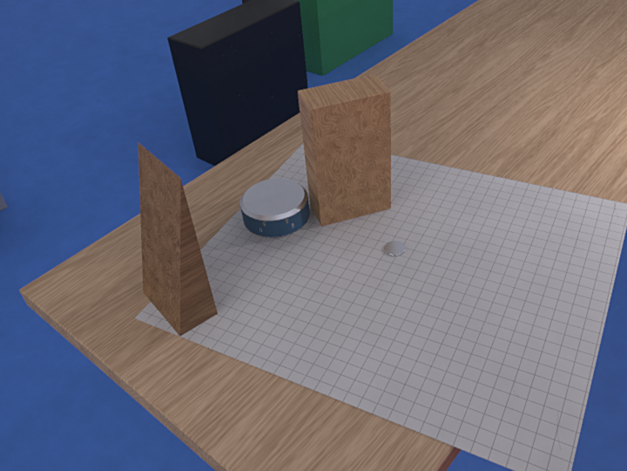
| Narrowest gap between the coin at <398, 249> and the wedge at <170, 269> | 0.205 metres |
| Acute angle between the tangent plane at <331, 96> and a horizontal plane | 0° |
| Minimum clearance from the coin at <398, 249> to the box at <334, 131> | 0.060 metres |
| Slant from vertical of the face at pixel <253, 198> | 90° |
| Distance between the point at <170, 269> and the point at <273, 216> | 0.157 metres |
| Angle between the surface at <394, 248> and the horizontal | 0° |
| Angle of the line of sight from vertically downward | 50° |
